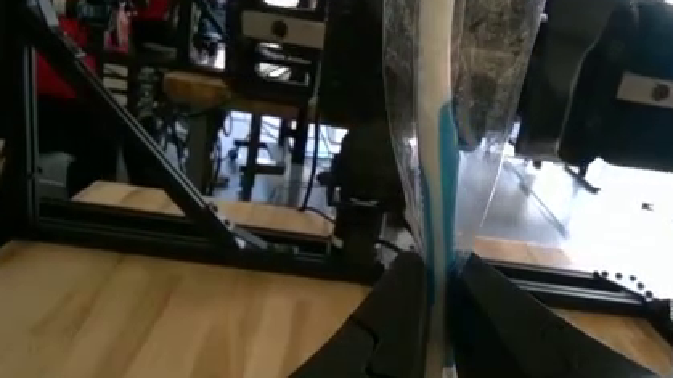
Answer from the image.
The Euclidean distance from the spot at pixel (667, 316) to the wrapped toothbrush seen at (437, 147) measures 614 mm.
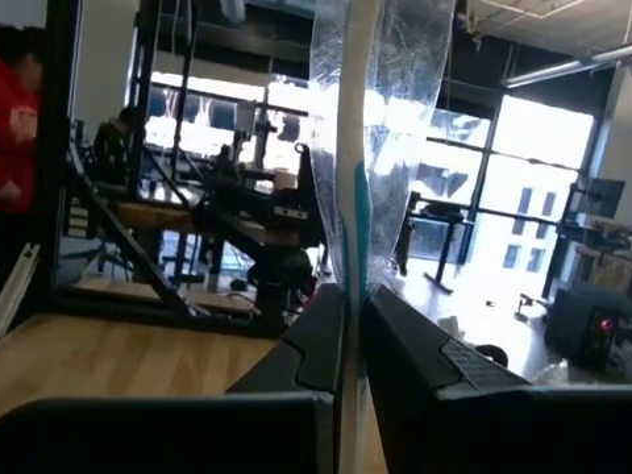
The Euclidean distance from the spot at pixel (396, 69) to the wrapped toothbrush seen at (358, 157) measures 23 mm.
